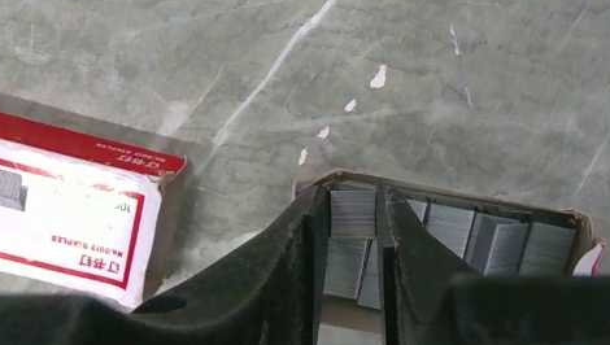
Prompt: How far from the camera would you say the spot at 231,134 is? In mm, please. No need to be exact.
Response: 159 millimetres

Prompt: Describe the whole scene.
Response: A dark two-fingered gripper holds a small silver block of staples above an open box with more staple blocks in it. To the left is a red and white box with printing on it. Everything rests on a grey surface with pale scratches and chips.

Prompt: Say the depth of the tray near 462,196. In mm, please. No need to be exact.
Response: 157 millimetres

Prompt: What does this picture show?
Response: It shows a gripper holding a block of staples over an open box of staples, with a red and white box to the left.

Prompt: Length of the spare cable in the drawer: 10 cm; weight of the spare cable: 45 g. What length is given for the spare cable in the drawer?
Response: The spare cable's length is given as 10 cm.

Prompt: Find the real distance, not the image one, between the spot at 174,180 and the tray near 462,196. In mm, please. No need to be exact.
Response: 79 millimetres

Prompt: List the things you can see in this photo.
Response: A red and white staples box, an open box holding blocks of staples, a dark gripper and a worn grey surface.

